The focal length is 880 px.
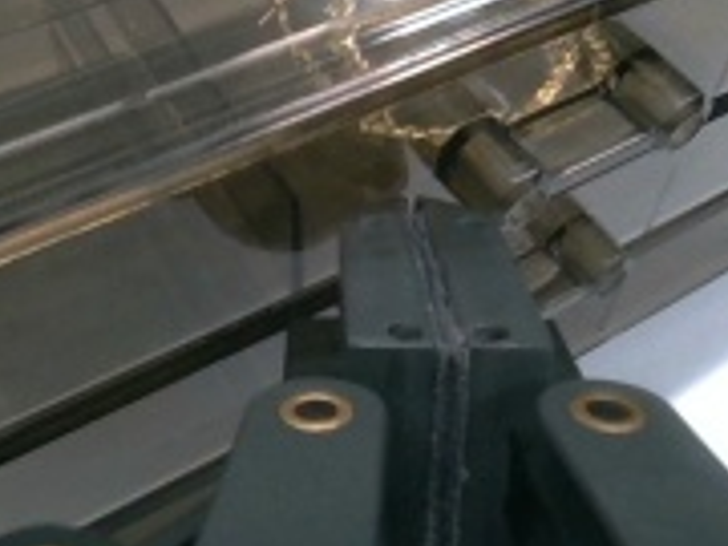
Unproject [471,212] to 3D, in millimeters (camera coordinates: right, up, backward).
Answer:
(13, 7, -105)

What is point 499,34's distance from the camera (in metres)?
0.09

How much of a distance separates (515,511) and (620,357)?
11.8cm

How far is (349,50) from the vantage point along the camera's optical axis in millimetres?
92

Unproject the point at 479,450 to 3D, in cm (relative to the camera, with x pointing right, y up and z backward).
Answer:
(1.0, -1.6, -8.2)

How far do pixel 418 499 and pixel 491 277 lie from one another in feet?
0.08

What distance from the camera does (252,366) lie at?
0.10 meters

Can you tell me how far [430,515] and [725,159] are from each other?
10.7 cm

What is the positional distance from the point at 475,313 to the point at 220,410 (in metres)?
0.04

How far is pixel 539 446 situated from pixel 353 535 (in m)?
0.02

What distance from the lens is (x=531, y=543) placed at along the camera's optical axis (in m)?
0.08

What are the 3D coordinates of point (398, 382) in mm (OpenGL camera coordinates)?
(3, -10, -80)

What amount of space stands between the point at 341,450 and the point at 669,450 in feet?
0.08

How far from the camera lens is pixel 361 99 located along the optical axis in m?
0.09

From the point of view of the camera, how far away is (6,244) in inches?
2.97

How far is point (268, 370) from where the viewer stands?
104 millimetres

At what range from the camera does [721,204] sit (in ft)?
0.57

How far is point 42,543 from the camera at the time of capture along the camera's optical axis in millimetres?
61
